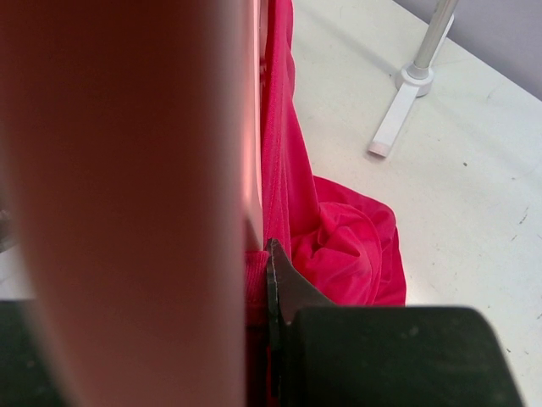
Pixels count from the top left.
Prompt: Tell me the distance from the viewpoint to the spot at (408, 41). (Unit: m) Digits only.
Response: 0.631

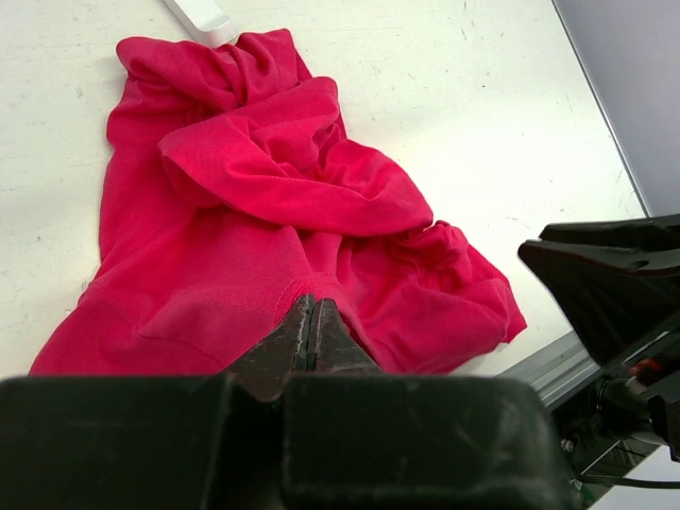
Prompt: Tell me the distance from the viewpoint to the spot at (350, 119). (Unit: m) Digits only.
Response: 0.409

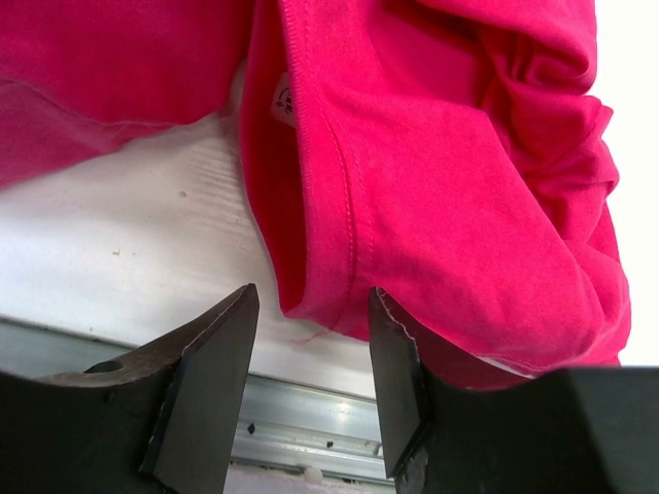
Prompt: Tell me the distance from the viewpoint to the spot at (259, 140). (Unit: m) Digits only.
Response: 0.166

